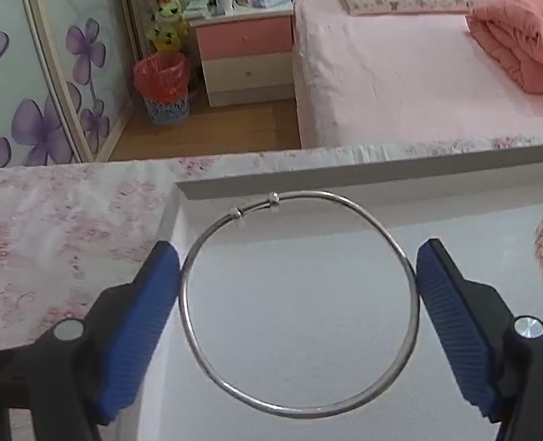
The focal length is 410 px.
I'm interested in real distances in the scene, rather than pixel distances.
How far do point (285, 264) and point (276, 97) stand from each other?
176.0cm

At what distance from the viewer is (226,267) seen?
0.244 meters

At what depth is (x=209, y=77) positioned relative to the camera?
1.833m

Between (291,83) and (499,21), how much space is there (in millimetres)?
1012

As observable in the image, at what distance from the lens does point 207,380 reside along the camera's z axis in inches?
7.51

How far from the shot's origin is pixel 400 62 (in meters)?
1.131

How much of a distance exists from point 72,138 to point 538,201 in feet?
5.151

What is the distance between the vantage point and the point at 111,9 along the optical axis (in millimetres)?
1712

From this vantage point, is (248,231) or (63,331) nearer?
(63,331)

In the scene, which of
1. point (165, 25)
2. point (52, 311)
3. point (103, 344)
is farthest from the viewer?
point (165, 25)

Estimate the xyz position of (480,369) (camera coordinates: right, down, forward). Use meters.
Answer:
(0.042, 0.033, 0.074)

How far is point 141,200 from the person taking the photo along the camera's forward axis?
30.2 cm

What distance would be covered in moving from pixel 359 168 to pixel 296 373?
5.17 inches

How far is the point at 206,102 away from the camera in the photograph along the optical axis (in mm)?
1982

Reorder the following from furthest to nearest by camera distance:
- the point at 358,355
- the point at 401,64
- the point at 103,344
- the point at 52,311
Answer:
1. the point at 401,64
2. the point at 52,311
3. the point at 358,355
4. the point at 103,344

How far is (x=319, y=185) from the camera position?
0.257 metres

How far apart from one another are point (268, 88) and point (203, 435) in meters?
1.838

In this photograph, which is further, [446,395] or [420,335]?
[420,335]

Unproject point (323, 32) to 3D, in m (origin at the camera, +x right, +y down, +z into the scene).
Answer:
(0.186, -0.676, 1.367)

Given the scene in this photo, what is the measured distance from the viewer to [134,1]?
74.36 inches

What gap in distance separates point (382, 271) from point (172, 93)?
5.669 feet

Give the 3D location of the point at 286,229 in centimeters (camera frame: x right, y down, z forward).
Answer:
(1.0, 0.6, 26.0)

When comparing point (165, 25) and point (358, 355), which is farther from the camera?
point (165, 25)
